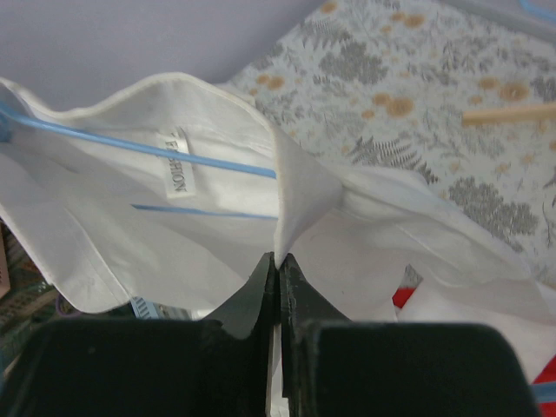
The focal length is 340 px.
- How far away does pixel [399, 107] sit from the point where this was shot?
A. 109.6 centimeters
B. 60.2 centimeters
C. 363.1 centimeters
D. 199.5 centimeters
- B
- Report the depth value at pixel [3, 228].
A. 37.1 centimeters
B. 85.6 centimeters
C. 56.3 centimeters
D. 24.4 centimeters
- B
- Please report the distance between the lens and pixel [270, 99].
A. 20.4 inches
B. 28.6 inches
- B
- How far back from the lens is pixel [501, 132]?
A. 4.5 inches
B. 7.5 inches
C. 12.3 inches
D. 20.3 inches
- D
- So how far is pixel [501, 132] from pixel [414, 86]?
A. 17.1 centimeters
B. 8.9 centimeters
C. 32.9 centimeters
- A
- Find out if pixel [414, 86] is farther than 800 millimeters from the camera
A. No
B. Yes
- A
